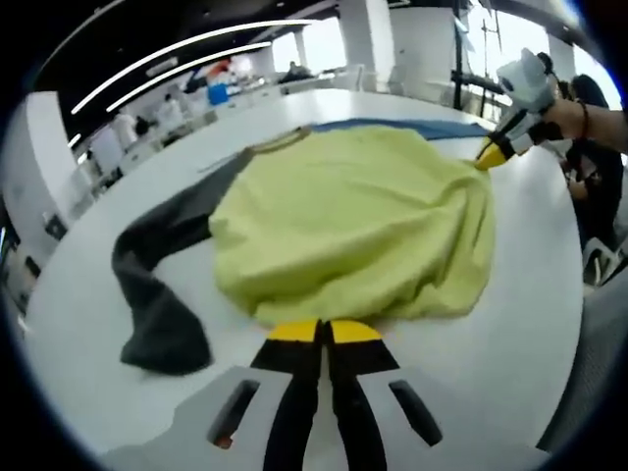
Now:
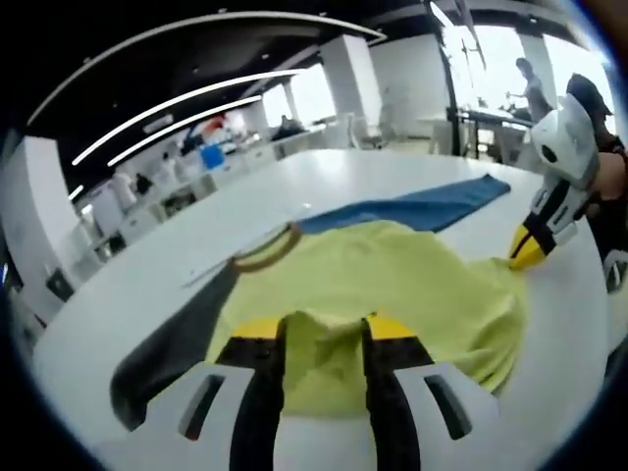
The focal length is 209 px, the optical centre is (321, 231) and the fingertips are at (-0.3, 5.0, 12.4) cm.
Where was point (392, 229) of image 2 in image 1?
[385, 128]
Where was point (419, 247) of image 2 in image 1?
[403, 141]
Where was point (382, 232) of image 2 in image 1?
[376, 130]
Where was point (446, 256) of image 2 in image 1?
[424, 147]
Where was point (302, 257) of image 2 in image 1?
[309, 145]
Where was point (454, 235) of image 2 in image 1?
[437, 143]
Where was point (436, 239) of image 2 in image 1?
[417, 135]
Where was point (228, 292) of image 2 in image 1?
[244, 166]
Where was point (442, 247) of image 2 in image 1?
[422, 141]
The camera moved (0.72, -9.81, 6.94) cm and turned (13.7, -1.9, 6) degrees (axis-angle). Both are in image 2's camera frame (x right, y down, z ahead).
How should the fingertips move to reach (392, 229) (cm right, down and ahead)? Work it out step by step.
In image 1: (385, 128)
Lens distortion: too large to triangulate
Depth ≈ 26.2 cm
Right of the camera ≈ 9.4 cm
Down from the camera ≈ -0.3 cm
From the fingertips = (right, down, depth) - fingertips = (9.4, -0.3, 26.2) - (-0.3, 5.0, 12.4) = (9.7, -5.3, 13.8) cm
Would the fingertips close on that exact spot? no
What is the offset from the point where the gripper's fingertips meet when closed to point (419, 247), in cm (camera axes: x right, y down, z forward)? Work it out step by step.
In image 1: (403, 141)
Lens distortion: too large to triangulate
Depth ≈ 21.7 cm
Right of the camera ≈ 11.1 cm
Down from the camera ≈ 1.8 cm
From the fingertips = (right, down, depth) - fingertips = (11.1, 1.8, 21.7) - (-0.3, 5.0, 12.4) = (11.4, -3.2, 9.3) cm
Would the fingertips close on that exact spot? no
